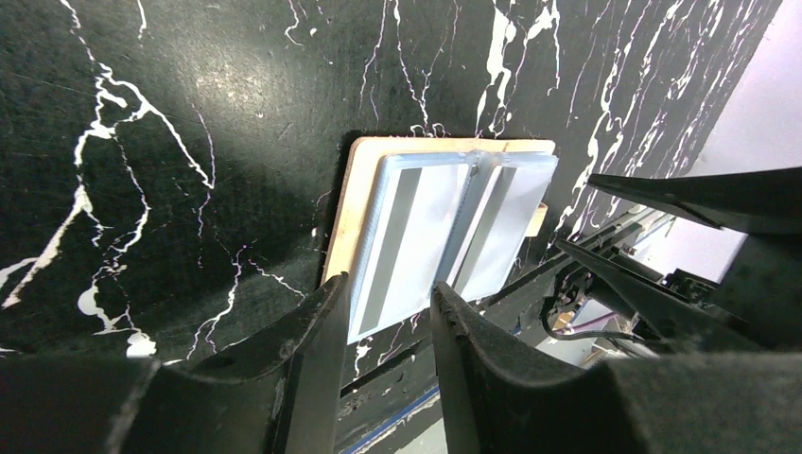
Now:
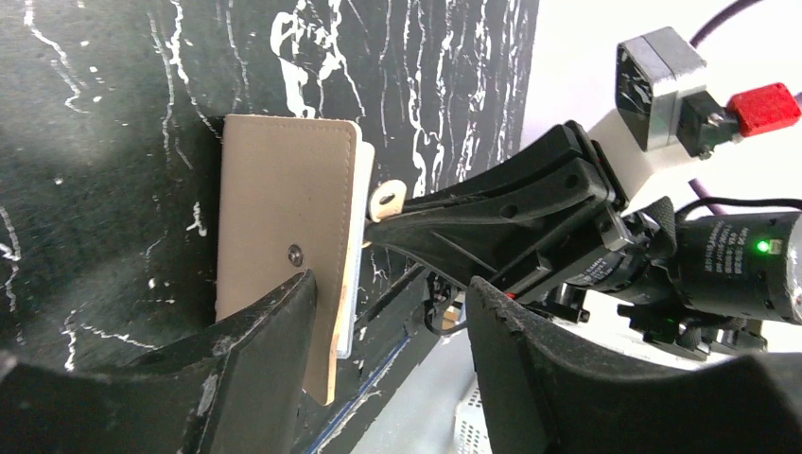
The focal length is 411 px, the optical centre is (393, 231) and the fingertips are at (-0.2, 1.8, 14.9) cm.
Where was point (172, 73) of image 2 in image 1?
[388, 11]
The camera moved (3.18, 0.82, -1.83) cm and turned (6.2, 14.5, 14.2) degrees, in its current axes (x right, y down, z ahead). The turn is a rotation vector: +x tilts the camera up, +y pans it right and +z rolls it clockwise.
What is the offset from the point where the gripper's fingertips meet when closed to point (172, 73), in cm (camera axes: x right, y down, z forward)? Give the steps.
Same point in image 1: (388, 11)
Lens distortion: small
Corrected for the turn = (388, 11) rotated by (-6.2, -14.5, -14.2) degrees = (236, 76)
Parallax in x = 236 − 172 = 64 px
Pixels from centre = 236 − 393 = -157 px
Depth = (focal length × move right − pixels from centre × move ahead) / parallax = (411 × 3.18 − (-157) × (-1.83)) / 64 = (1306.98 − 287.31) / 64 = 1019.67 / 64 = 15.9 cm
Right of the camera ≈ -8.7 cm
Down from the camera ≈ -6.2 cm
From the fingertips = (right, down, depth) − fingertips = (-8.7, -6.2, 15.9) − (-0.2, 1.8, 14.9) = (-8.5, -8.0, 1.0) cm
Between the fingers? no
